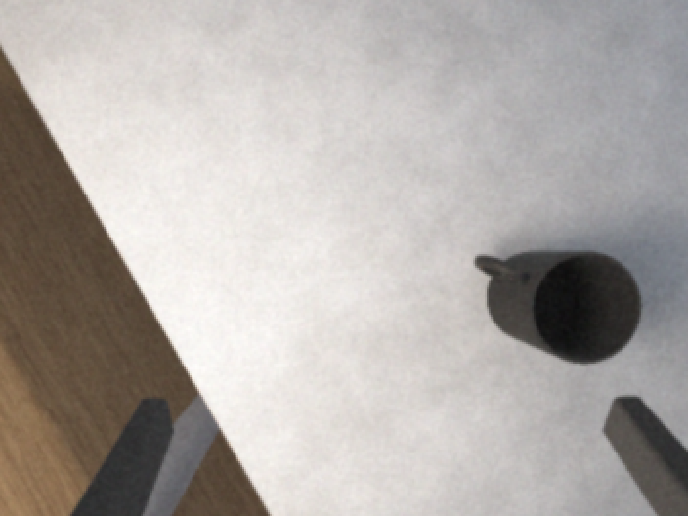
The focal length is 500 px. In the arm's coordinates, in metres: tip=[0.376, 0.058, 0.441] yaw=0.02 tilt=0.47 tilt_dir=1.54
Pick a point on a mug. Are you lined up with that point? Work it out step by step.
Mug: at (567, 301)
Spot straight below the gripper: (333, 290)
Error right in the image ≈ 0.229 m
Error up in the image ≈ -0.013 m
Image right, in the arm's axes = (cos(yaw), sin(yaw)) = (cos(0.02), sin(0.02)) = (1.000, 0.020)
Image up, in the arm's axes = (-sin(yaw), cos(yaw)) = (-0.020, 1.000)
Move = error right × image right + error up × image up = 0.229 × (1.000, 0.020) + (-0.013) × (-0.020, 1.000) = (0.229, -0.008) m
New position = tip + move = (0.376, 0.058) + (0.229, -0.008) = (0.605, 0.050) m
Distance to move = √(0.229² + (-0.008)²) = 0.229 m
Lined up (within 0.02 m)? 0.229 ≥ 0.02, so no
